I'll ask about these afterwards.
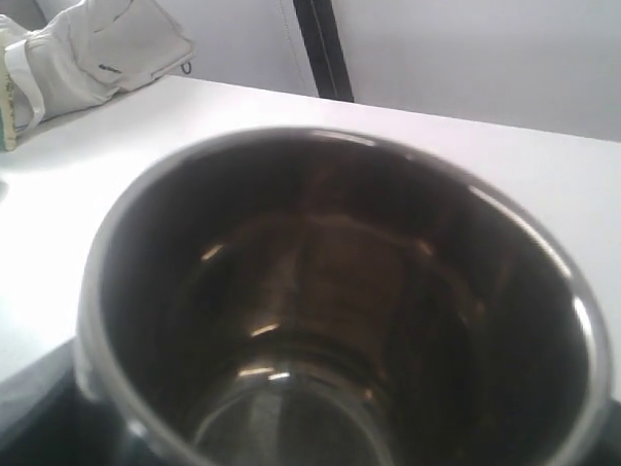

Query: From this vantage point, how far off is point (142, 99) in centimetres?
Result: 89.5
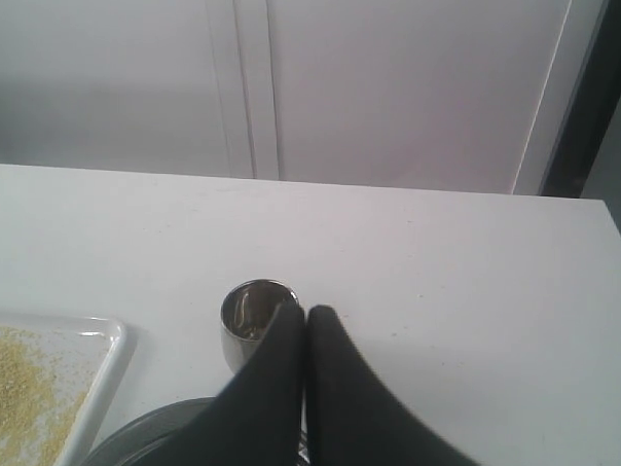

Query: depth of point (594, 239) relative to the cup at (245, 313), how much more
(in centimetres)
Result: 13.6
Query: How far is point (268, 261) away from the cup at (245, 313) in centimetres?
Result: 13.2
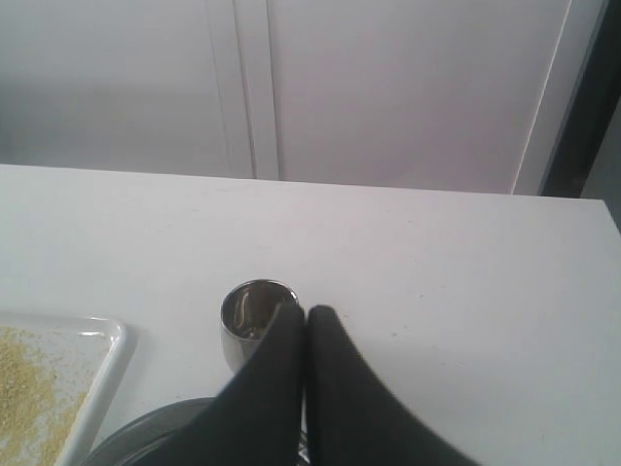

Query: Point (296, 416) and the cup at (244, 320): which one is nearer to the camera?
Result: point (296, 416)
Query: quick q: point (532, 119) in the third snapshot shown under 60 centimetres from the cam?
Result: no
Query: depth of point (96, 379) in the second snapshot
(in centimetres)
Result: 49.2
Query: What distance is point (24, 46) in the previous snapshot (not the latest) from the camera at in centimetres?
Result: 114.7
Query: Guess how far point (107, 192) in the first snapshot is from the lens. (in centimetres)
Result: 60.2
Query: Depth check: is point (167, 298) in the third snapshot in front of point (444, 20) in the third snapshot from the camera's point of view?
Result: yes
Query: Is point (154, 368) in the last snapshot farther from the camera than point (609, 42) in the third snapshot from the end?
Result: no
